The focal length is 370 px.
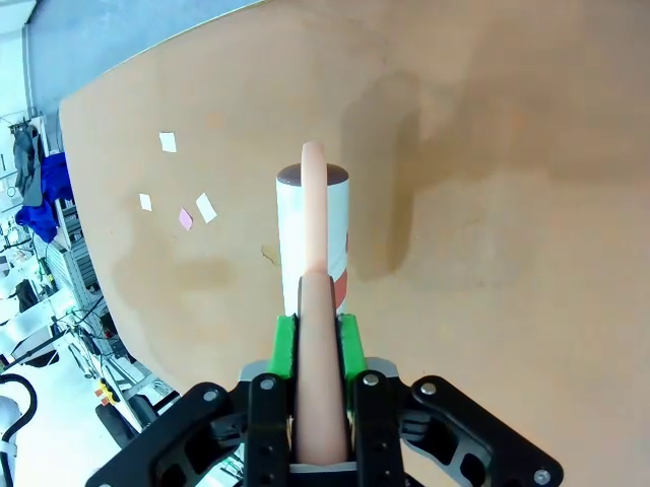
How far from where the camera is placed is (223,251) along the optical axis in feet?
1.246

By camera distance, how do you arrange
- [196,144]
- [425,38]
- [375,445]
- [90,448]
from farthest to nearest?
1. [90,448]
2. [196,144]
3. [425,38]
4. [375,445]

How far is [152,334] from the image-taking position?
0.616m

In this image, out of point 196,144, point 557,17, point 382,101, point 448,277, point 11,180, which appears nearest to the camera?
point 557,17

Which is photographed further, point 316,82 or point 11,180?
point 11,180

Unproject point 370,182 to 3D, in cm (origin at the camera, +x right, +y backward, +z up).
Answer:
(3.1, -25.3, 4.8)

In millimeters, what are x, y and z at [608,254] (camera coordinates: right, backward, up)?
(170, -175, -2)

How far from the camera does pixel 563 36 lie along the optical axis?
14.6 centimetres

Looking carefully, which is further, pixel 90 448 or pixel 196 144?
pixel 90 448

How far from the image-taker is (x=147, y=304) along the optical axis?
573 mm

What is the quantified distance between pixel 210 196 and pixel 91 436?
3.738 metres

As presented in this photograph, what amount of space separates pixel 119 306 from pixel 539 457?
776mm

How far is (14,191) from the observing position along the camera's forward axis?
1419 millimetres

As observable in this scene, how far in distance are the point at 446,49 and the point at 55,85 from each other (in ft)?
13.488

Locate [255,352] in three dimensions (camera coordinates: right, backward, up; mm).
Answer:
(-84, -425, -123)

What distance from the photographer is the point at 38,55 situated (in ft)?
9.527

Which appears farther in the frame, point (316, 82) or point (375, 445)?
point (316, 82)

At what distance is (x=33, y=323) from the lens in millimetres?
1277

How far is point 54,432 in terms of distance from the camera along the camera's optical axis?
2726 millimetres

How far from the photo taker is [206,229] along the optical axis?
0.383 meters

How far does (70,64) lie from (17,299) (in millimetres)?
2231

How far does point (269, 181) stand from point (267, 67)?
9.5 centimetres

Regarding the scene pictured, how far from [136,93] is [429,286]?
38.5 cm
